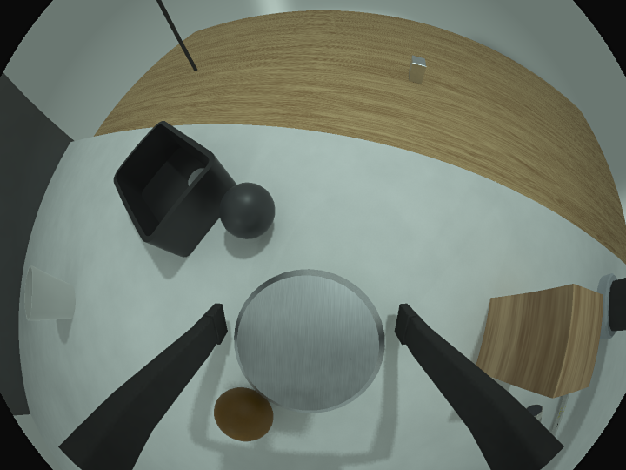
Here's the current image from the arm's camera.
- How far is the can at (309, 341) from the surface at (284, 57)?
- roughly 262.0cm
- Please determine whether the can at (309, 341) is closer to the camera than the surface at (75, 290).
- yes
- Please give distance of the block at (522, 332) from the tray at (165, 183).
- roughly 32.6cm
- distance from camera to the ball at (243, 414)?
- roughly 9.1cm
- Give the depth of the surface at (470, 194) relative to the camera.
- roughly 15.5cm
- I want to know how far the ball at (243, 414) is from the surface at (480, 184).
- roughly 25.4cm
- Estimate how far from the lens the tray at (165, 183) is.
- roughly 19.0cm
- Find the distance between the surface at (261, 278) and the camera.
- roughly 15.2cm
